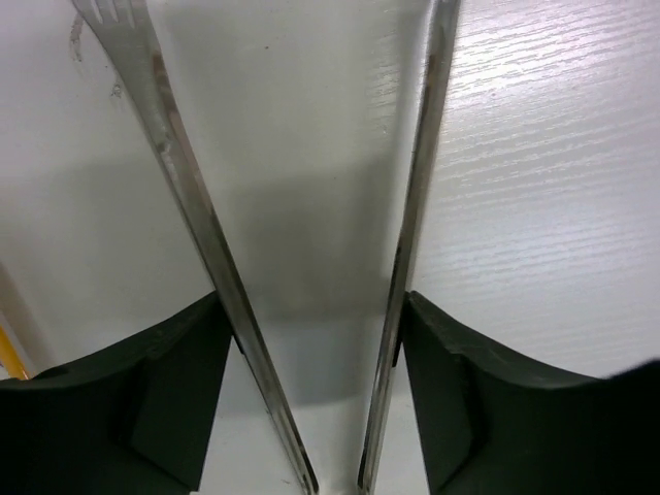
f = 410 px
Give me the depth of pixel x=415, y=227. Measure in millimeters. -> 140 mm
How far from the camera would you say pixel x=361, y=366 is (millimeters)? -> 163 mm
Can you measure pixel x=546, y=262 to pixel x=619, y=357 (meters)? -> 0.057 m
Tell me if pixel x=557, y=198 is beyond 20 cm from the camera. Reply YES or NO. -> NO
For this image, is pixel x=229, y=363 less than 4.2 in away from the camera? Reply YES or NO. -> NO
